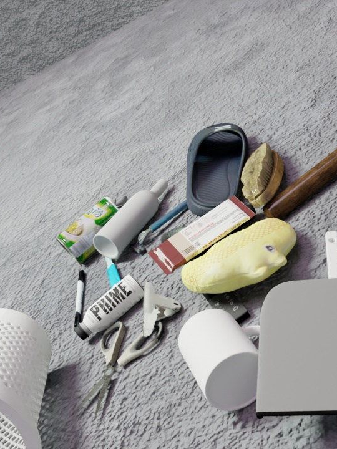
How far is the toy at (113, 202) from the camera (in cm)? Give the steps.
Opposite edges: (86, 215), (125, 195)
Real size across the line of sight ≈ 8.8 cm
Size in pixels = √((125 − 86)² + (215 − 195)²) = 44 px
Focal length ≈ 570 px
Distance = focal length × real size ÷ size in pixels = 570 × 8.8 ÷ 44 = 114.0 cm
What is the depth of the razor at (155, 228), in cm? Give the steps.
Opposite edges: (184, 200), (135, 252)
Real size across the line of sight ≈ 12.5 cm
Size in pixels = √((184 − 135)² + (252 − 200)²) = 71 px
Distance = focal length × real size ÷ size in pixels = 570 × 12.5 ÷ 71 = 100.4 cm
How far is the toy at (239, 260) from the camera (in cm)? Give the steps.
Opposite edges: (185, 286), (296, 233)
Real size across the line of sight ≈ 16.5 cm
Size in pixels = √((296 − 185)² + (286 − 233)²) = 123 px
Distance = focal length × real size ÷ size in pixels = 570 × 16.5 ÷ 123 = 76.5 cm
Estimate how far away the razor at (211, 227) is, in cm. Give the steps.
Opposite edges: (177, 250), (245, 205)
Real size across the line of sight ≈ 12.6 cm
Size in pixels = √((245 − 177)² + (250 − 205)²) = 82 px
Distance = focal length × real size ÷ size in pixels = 570 × 12.6 ÷ 82 = 87.6 cm
